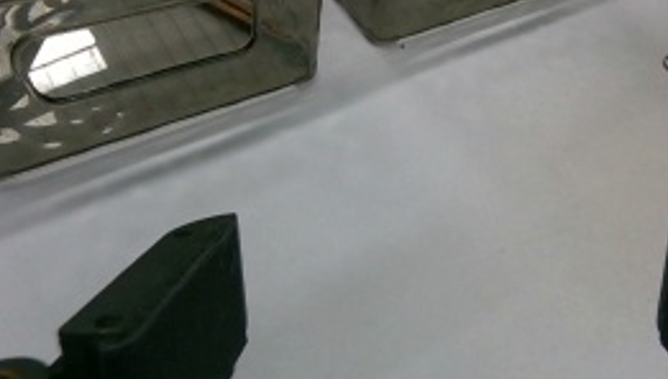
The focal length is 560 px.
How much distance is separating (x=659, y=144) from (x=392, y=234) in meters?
0.155

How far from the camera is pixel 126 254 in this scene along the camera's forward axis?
0.725 feet

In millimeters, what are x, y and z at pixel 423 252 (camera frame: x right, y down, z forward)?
(38, 26, 228)

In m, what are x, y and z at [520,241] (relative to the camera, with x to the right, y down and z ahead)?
(0.081, 0.023, 0.233)

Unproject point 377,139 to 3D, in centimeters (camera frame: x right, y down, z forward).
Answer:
(2.1, -2.3, 26.0)

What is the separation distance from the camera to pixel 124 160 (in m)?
0.245

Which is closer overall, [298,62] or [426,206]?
[426,206]

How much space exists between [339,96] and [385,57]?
0.122 ft

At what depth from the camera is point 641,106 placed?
0.285 meters

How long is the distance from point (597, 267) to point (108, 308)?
8.34 inches

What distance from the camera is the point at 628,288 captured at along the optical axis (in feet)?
0.732

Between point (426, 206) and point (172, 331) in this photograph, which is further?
point (426, 206)

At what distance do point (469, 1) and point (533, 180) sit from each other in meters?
0.111

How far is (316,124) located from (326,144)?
1.3cm

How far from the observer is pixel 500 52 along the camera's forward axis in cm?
30.0

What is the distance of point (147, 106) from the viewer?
240 mm

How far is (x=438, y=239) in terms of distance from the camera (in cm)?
23.2

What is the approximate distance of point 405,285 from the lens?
0.719 ft

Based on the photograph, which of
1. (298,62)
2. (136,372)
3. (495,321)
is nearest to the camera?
(136,372)

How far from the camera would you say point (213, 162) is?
0.248 m

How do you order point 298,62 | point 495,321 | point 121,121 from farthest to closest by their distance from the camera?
point 298,62
point 121,121
point 495,321

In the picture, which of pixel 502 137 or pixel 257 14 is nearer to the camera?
pixel 257 14

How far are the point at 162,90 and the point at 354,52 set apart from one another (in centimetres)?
10.2
